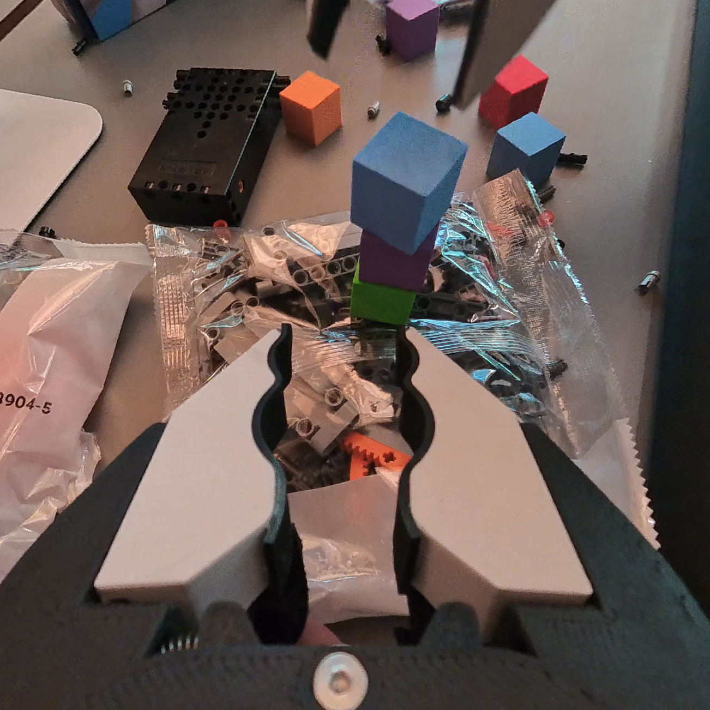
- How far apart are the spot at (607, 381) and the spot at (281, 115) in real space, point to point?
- approximately 252 mm
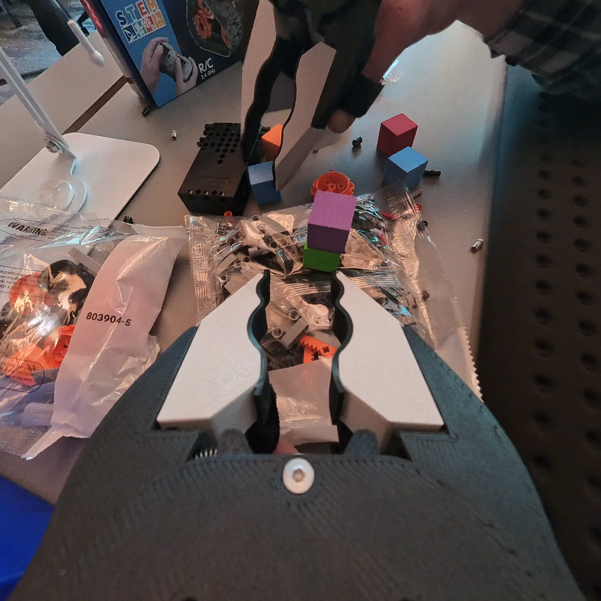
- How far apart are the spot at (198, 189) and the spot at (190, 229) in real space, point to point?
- approximately 50 mm
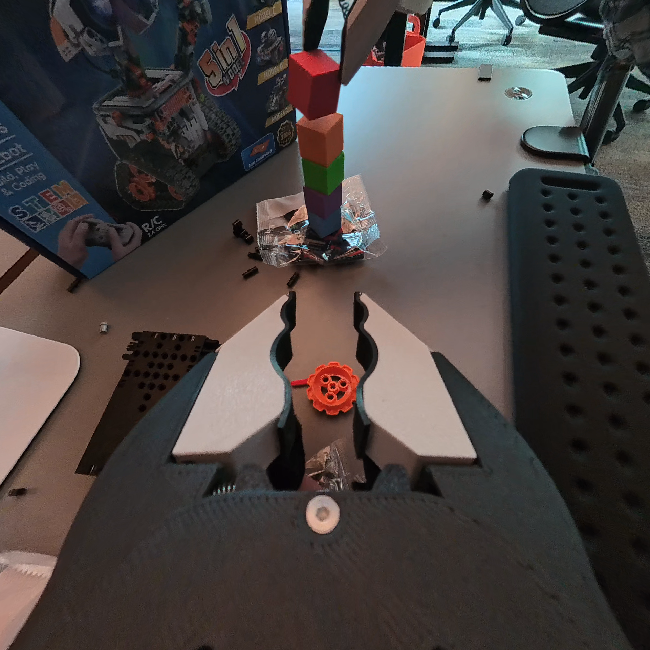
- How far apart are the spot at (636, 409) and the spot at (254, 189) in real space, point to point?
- approximately 398 mm
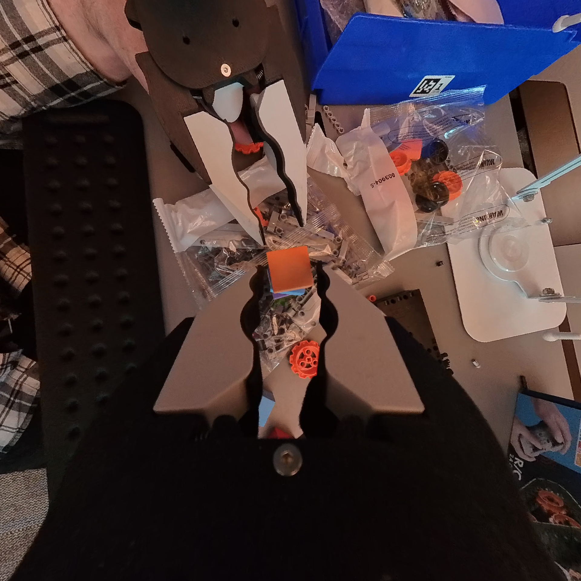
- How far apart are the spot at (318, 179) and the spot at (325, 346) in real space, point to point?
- approximately 260 mm
